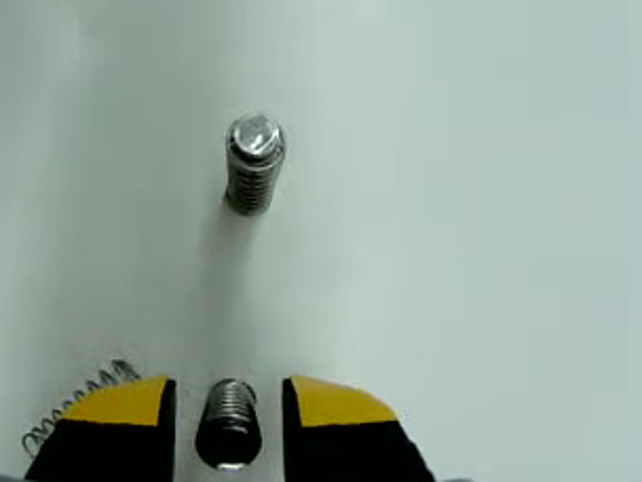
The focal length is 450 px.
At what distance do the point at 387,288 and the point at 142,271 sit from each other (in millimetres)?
92

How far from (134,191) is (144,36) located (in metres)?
0.07

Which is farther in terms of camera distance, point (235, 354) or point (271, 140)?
point (235, 354)

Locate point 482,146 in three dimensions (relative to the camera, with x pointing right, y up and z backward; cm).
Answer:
(7.4, 3.9, -18.9)

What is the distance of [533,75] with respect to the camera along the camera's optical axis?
0.20 m

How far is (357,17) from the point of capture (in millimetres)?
189

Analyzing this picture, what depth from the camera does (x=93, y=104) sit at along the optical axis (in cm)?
15.9

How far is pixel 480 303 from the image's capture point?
17.7 cm

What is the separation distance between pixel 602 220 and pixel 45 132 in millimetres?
266

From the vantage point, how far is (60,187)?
0.15 meters

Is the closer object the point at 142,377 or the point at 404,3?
the point at 142,377

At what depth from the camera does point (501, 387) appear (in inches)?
6.83

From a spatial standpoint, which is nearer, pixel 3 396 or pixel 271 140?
pixel 271 140

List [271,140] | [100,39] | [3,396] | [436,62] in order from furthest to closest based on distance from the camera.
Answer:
[436,62] > [100,39] > [3,396] > [271,140]

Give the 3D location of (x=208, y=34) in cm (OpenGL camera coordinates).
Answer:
(-4.7, 8.9, -17.4)

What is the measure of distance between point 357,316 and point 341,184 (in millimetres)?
51

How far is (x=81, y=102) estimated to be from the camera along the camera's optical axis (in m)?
0.16

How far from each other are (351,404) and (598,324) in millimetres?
160

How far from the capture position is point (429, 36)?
0.20m

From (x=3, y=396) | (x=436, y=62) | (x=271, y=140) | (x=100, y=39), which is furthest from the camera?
(x=436, y=62)

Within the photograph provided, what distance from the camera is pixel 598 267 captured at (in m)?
0.19

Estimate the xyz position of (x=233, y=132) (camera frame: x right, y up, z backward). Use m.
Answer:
(-0.022, 0.027, -0.109)

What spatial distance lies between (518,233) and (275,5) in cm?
15.0
